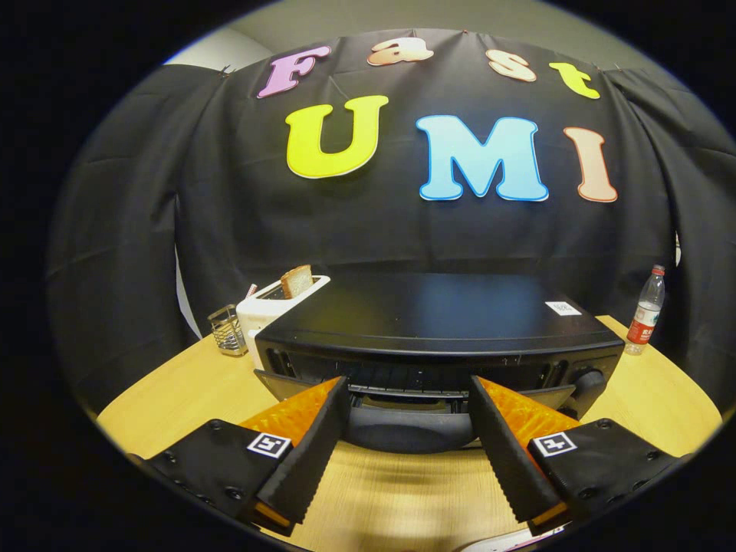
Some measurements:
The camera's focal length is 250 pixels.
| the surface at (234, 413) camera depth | 10 in. |
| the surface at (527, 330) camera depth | 6 in. |
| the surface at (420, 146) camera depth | 21 in. |
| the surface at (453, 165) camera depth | 21 in. |
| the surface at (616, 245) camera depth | 18 in. |
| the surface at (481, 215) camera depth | 22 in. |
